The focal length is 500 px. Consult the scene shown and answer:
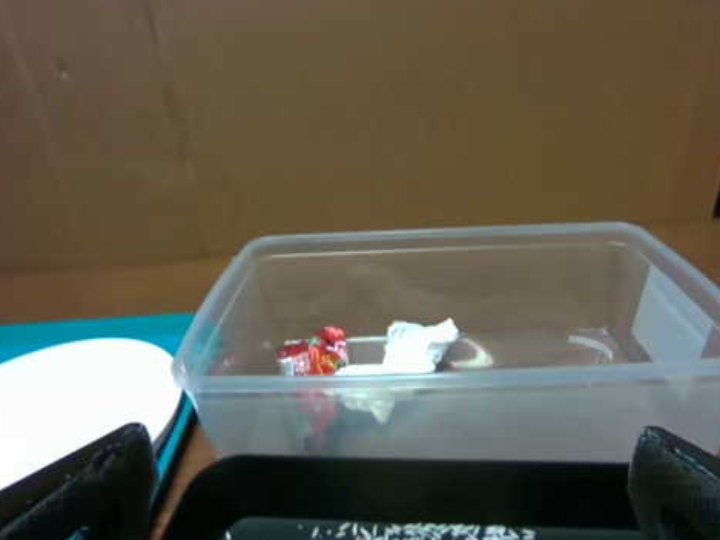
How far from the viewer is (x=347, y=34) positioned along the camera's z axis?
0.508 m

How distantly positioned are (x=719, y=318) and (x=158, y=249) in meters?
0.568

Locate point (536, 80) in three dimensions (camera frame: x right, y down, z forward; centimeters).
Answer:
(19.2, -20.6, 52.7)

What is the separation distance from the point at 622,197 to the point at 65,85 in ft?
2.085

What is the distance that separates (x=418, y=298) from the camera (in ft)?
1.372

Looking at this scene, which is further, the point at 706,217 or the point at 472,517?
the point at 706,217

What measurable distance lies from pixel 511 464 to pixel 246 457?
0.137m

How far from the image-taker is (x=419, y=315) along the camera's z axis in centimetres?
42.4

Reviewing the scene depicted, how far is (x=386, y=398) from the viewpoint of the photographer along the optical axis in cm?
24.9

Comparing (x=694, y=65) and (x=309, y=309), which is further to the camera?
(x=694, y=65)

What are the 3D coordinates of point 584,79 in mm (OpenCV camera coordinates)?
(244, -209, 526)

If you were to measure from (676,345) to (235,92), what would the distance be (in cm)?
46.9

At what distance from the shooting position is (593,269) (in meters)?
0.392

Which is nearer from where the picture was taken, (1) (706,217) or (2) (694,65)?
(2) (694,65)

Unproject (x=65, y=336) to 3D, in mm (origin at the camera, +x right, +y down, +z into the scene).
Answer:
(-269, 61, 470)

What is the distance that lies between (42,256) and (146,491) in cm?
62.9

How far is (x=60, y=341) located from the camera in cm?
47.0

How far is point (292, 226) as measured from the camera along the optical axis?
1.982ft

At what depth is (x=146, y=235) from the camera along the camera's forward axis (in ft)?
1.995

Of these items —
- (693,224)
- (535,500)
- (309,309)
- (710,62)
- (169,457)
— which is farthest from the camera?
(693,224)

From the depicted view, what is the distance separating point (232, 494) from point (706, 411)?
250mm

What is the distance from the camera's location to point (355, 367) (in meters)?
0.379

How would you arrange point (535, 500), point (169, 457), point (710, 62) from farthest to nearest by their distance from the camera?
point (710, 62)
point (169, 457)
point (535, 500)
